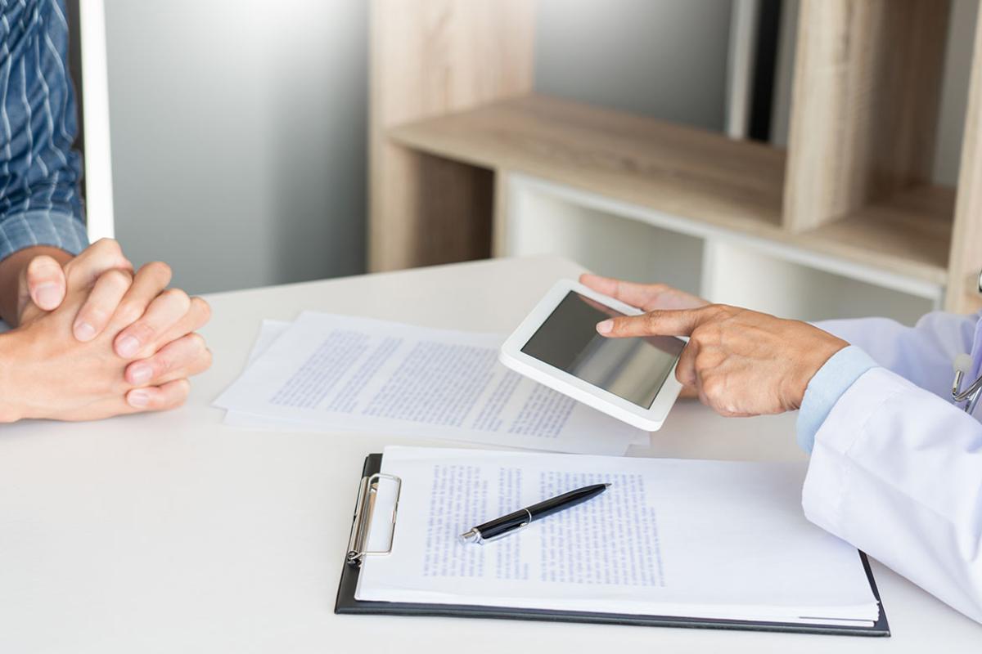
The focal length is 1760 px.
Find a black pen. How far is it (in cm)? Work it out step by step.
Location: (529, 515)
Opposite edges: (461, 540), (608, 483)
Size in the image = sqrt((608 - 461)^2 + (540 - 483)^2) = 158 px
Actual size ≈ 9.5 cm
Distance from the camera = focal length * actual size / size in the image = 1760 * 9.5 / 158 = 105.8 cm
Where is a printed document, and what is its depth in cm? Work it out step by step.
Location: (614, 537)
Opposite edges: (375, 521), (858, 557)
Size in the image = sqrt((858 - 375)^2 + (557 - 521)^2) = 484 px
Actual size ≈ 28.9 cm
Distance from the camera = focal length * actual size / size in the image = 1760 * 28.9 / 484 = 105.1 cm
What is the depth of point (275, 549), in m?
1.054
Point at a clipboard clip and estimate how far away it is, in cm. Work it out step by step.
Location: (367, 517)
Opposite edges: (357, 565), (383, 472)
Size in the image = sqrt((383 - 357)^2 + (565 - 472)^2) = 97 px
Actual size ≈ 5.8 cm
Distance from the camera = focal length * actual size / size in the image = 1760 * 5.8 / 97 = 105.2 cm
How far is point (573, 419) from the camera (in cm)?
123.5
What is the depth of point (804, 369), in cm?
109.4
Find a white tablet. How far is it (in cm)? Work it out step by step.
Location: (596, 356)
Opposite edges: (524, 320), (674, 397)
Size in the image = sqrt((674 - 524)^2 + (397 - 320)^2) = 169 px
Actual size ≈ 11.4 cm
Distance from the camera = focal length * actual size / size in the image = 1760 * 11.4 / 169 = 118.7 cm
